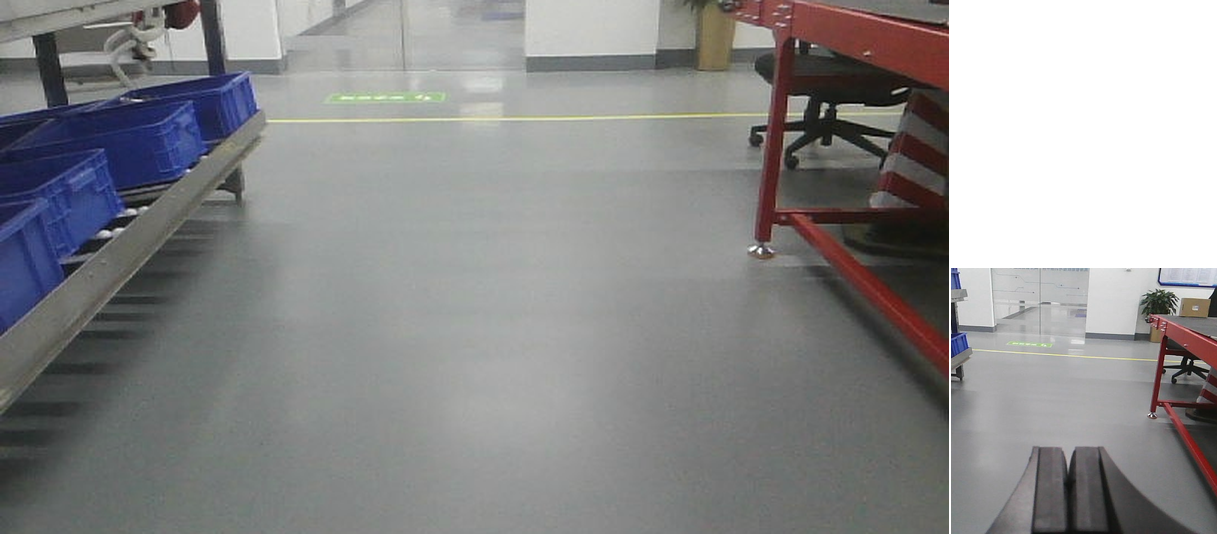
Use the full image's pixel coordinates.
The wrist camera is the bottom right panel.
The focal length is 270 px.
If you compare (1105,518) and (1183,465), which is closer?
(1105,518)

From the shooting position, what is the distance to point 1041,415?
2.188 meters

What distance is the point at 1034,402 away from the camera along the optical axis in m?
2.413

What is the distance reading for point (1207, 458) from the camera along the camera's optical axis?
1800 millimetres

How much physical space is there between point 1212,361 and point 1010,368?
99.05 inches

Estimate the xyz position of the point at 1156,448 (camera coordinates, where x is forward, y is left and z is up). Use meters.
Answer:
(1.865, -0.481, -0.317)

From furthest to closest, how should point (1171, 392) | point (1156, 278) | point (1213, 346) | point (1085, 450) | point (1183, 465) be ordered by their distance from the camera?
point (1156, 278), point (1171, 392), point (1183, 465), point (1213, 346), point (1085, 450)

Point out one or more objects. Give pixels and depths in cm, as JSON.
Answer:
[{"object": "red table", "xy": [1201, 343], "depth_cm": 142.6}, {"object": "striped cone", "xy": [1212, 398], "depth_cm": 226.0}, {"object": "package", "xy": [1194, 307], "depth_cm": 237.0}]

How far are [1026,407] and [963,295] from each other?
1169mm

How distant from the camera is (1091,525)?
0.269ft

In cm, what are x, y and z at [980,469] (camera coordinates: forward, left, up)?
(153.4, 58.4, -38.8)

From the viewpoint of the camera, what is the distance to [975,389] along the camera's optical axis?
261.5 centimetres

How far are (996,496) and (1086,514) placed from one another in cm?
142.1

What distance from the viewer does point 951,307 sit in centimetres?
249.7

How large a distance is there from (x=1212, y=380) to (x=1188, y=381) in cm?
95.1

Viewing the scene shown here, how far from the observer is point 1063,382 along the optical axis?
2.932 metres

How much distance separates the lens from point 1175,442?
195.5 cm

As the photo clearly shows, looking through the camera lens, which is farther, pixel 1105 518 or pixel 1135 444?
pixel 1135 444
